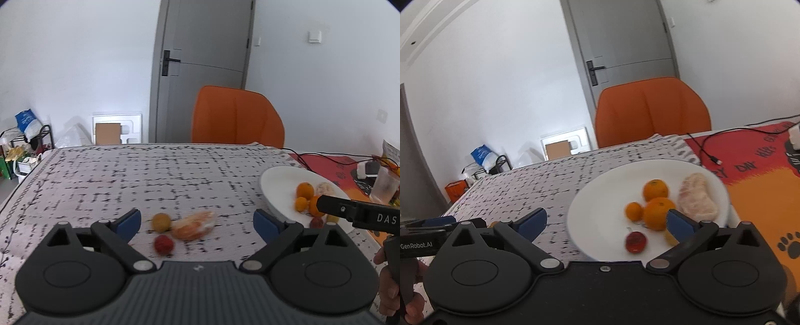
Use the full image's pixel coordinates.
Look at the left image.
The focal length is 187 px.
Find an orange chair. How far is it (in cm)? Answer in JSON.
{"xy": [236, 120], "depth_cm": 81.0}
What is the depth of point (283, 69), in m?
1.112
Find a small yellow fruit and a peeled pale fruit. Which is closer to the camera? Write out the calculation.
Small yellow fruit: at (161, 222), depth ≈ 22.5 cm
Peeled pale fruit: at (324, 189), depth ≈ 31.5 cm
Depths: 22.5 < 31.5
Answer: small yellow fruit
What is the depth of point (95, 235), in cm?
7.8
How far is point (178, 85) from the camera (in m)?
1.516
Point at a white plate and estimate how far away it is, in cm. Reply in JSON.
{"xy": [277, 180], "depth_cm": 34.1}
